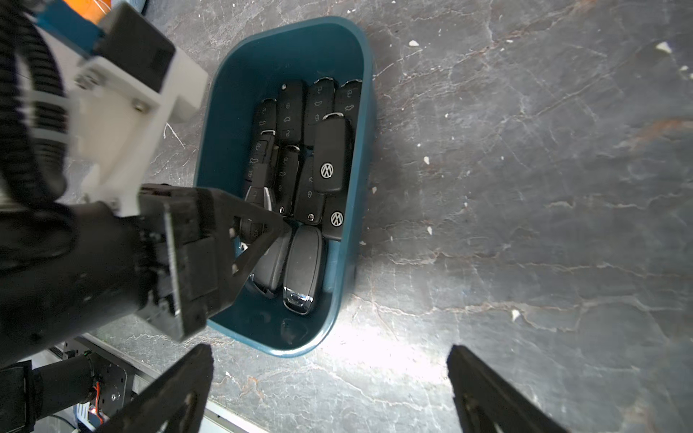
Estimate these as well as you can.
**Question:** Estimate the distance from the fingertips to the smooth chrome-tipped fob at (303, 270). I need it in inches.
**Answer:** Roughly 5.5 inches.

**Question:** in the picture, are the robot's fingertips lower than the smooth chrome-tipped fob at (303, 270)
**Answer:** Yes.

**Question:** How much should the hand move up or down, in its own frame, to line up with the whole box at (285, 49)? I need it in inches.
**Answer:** 4.6 inches up.

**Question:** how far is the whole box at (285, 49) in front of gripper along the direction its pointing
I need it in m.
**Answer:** Roughly 0.203 meters.

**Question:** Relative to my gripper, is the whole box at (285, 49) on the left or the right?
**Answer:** Left.

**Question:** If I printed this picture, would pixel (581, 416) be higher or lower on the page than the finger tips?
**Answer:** Lower.

